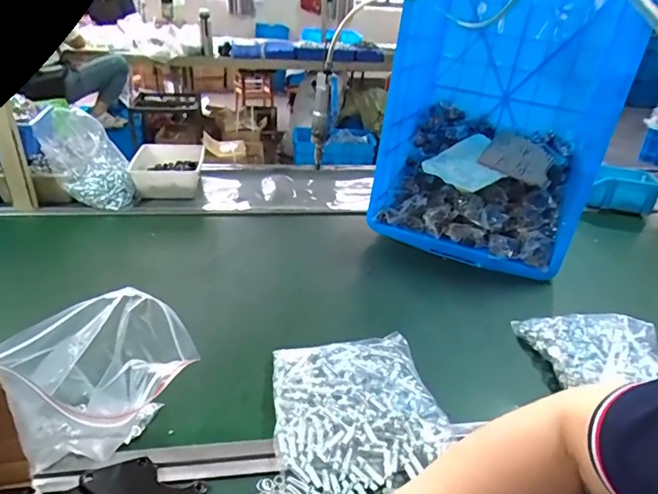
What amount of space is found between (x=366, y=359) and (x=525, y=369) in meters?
0.26

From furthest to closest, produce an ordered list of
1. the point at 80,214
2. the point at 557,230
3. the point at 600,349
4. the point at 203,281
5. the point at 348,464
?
1. the point at 80,214
2. the point at 557,230
3. the point at 203,281
4. the point at 600,349
5. the point at 348,464

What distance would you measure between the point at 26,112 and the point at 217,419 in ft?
2.83

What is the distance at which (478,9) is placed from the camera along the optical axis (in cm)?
101.8

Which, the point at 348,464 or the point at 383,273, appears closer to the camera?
the point at 348,464

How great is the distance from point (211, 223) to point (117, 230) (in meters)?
0.19

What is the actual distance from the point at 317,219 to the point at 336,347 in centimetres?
46.8

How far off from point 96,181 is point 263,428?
2.357 feet

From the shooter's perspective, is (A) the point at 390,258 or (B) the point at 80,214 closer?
(A) the point at 390,258

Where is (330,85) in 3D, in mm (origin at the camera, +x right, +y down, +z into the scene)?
(4, -324, 939)

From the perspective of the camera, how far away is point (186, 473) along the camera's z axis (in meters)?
0.49

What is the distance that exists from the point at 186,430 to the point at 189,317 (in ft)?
0.93

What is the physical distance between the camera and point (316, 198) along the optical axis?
1207 mm

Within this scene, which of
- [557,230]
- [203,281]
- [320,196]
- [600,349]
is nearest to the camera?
[600,349]

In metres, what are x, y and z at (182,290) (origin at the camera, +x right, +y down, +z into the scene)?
(-0.259, 0.077, 0.826)

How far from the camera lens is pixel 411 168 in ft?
3.26

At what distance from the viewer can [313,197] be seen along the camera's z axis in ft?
3.94

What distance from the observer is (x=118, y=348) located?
43.2 cm

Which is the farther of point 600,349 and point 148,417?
point 600,349

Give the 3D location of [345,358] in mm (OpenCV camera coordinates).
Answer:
(22, 147, 620)

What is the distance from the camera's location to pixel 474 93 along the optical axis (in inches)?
44.20

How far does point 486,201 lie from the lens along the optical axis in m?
0.95

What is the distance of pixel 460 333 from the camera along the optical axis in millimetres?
808
